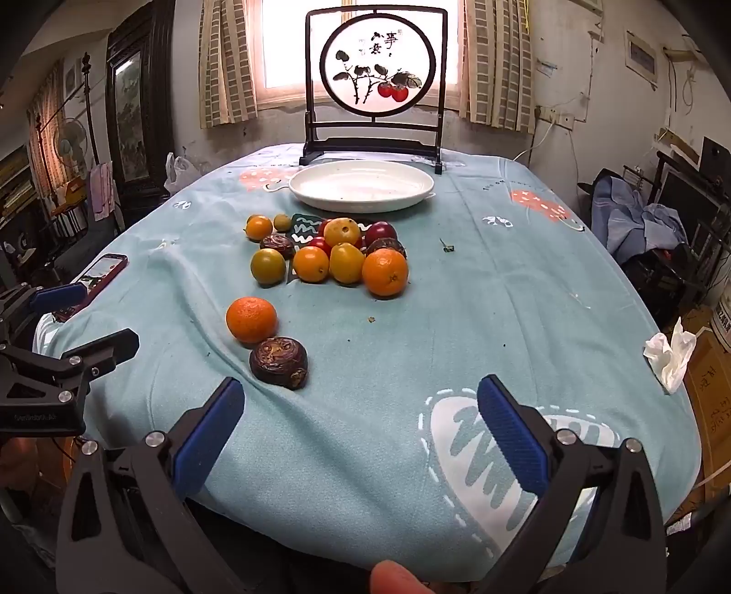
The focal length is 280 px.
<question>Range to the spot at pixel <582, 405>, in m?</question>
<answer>0.169 metres</answer>
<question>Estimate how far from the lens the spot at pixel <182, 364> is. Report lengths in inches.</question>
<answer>7.9 inches</answer>
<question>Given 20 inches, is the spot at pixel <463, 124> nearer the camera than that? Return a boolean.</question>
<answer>False</answer>
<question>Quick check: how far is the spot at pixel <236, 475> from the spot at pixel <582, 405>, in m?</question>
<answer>0.265 metres</answer>
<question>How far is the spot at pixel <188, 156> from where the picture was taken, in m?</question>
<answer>1.357 metres</answer>
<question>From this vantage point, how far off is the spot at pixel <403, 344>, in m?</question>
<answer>0.227 metres</answer>
